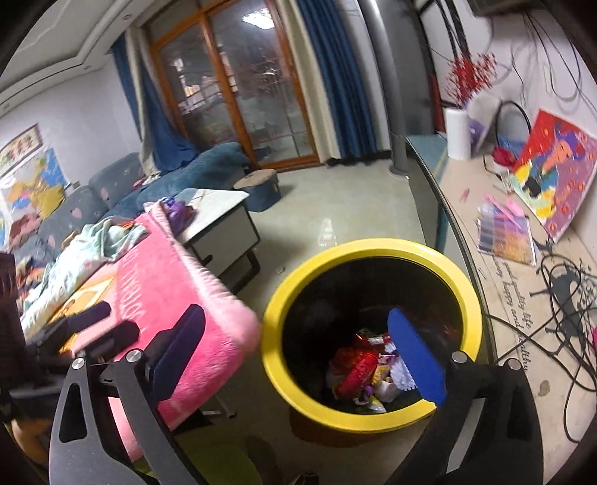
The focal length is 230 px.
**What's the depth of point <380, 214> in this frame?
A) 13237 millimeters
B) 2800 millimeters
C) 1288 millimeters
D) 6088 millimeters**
C

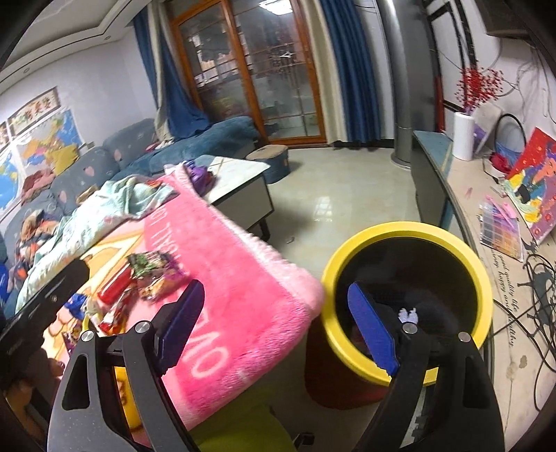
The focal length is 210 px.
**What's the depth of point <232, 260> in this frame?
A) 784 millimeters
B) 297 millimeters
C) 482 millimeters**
B

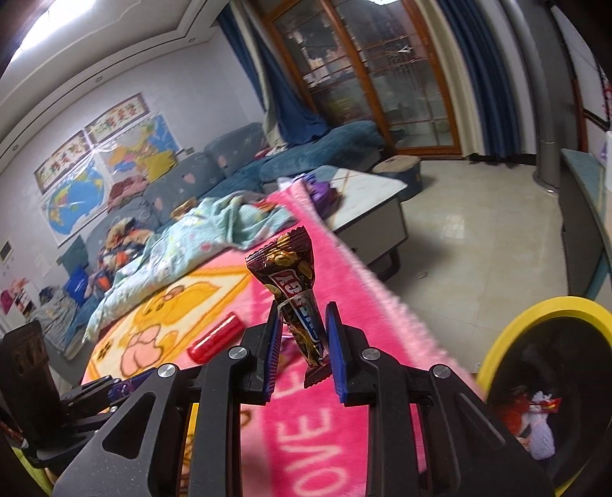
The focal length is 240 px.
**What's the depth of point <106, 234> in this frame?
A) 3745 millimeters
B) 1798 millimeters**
B

